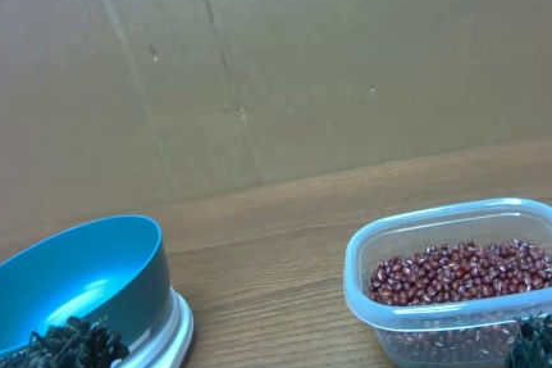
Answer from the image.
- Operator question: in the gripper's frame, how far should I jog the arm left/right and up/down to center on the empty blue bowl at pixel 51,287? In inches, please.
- 9.6 in left; 6.7 in down
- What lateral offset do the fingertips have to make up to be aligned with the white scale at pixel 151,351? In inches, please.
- 4.9 in left
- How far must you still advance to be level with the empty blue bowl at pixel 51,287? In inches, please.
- 9.3 in
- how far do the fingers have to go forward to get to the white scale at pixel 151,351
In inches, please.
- 6.5 in
